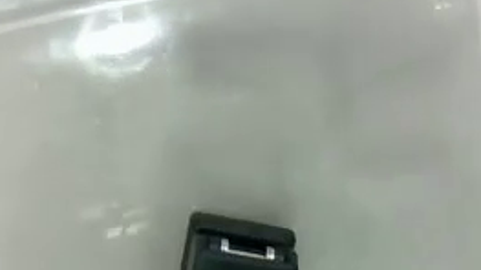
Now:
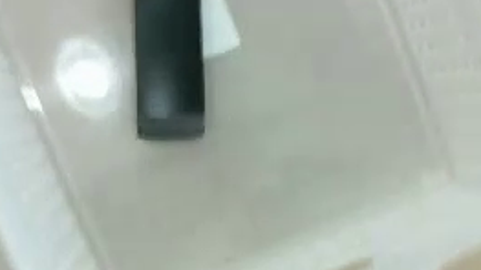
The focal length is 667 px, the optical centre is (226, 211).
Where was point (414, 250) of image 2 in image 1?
out of view
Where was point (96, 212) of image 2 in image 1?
out of view
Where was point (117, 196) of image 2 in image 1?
out of view
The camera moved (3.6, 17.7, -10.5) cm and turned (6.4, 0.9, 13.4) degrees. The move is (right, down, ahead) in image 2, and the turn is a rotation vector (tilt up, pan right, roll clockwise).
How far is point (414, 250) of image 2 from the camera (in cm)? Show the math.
Same point in image 1: out of view, so can't triangulate
Depth by eye ~ 27.3 cm
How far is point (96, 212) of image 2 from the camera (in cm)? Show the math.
Same point in image 1: out of view, so can't triangulate
Depth by eye ~ 32.4 cm
